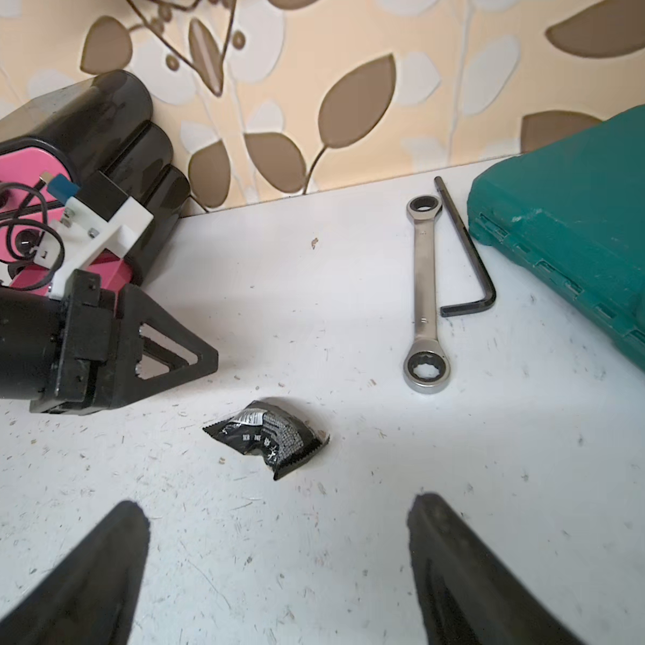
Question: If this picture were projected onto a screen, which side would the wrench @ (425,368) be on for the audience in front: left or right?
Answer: right

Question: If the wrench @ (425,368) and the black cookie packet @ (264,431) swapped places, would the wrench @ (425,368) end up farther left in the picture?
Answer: yes

